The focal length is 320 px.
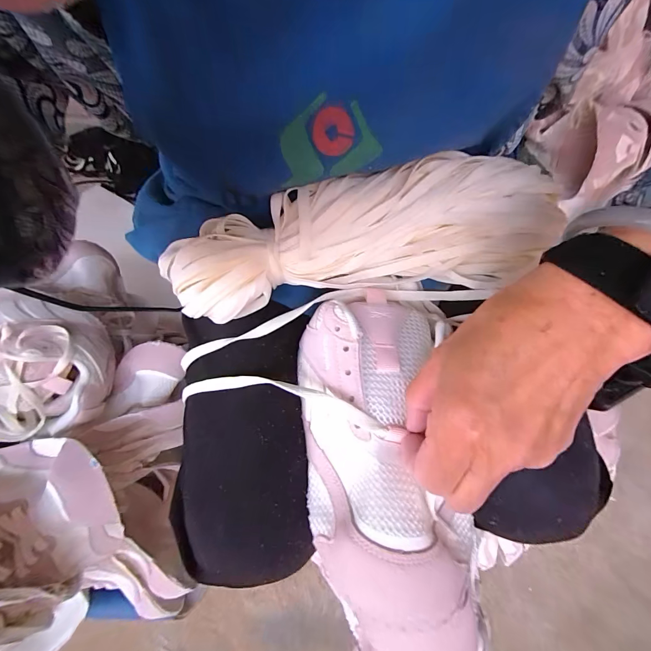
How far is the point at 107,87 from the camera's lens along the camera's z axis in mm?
196

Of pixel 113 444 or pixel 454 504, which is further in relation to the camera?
pixel 113 444

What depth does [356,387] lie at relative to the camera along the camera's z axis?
0.204 m

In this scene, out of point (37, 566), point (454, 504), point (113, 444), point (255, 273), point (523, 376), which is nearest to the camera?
point (523, 376)

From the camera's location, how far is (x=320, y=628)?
0.579m

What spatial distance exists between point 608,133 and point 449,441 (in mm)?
772

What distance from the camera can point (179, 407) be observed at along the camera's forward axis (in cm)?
37.9

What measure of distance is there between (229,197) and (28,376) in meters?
0.292

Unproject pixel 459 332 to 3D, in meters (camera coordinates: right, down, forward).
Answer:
(0.068, 0.004, 0.163)

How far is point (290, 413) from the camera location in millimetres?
227

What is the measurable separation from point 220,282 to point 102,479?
0.219 m

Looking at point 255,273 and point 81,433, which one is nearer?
point 255,273

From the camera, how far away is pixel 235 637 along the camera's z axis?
0.584m

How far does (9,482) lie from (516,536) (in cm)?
43.7

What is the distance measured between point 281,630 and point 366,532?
60.5cm

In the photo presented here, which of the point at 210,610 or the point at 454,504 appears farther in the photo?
the point at 210,610

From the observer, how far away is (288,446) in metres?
0.217

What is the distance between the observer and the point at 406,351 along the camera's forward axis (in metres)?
0.224

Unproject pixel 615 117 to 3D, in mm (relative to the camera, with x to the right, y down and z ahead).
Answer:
(536, -385, 595)

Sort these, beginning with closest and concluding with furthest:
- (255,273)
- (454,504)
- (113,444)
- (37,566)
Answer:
(454,504) < (255,273) < (37,566) < (113,444)

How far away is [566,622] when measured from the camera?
568 mm

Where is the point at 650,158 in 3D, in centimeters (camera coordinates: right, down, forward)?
(62.1, -32.0, 61.4)

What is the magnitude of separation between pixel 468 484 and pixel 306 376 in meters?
0.124
